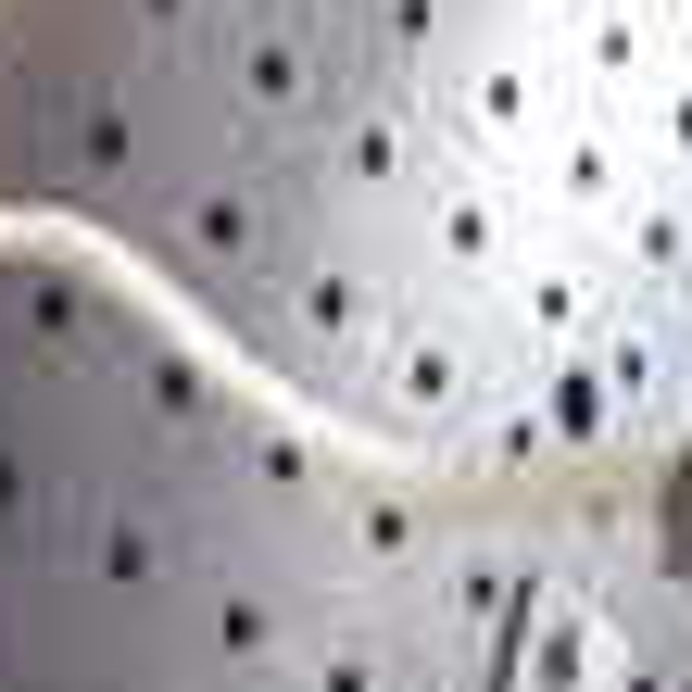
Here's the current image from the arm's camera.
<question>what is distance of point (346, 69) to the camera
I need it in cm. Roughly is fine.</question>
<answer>Around 26 centimeters.</answer>
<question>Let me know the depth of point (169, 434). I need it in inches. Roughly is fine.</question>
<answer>Approximately 9 inches.</answer>
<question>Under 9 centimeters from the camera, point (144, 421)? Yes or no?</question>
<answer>No.</answer>
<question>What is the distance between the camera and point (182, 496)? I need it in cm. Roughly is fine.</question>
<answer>Its depth is about 23 centimeters.</answer>
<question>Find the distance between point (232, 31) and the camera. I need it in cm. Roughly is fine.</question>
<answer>I'd estimate 24 centimeters.</answer>
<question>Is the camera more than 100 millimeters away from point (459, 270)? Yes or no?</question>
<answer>Yes.</answer>
